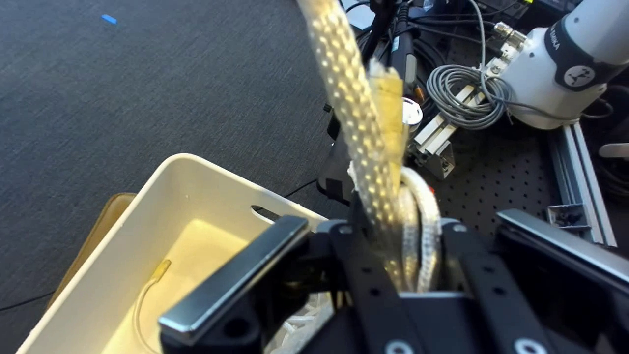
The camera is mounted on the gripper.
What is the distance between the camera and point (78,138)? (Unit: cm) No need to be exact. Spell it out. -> One hundred twenty-eight centimetres.
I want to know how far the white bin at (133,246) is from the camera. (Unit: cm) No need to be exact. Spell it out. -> Thirty-eight centimetres.
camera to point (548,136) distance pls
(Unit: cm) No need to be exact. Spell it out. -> Sixty-eight centimetres.
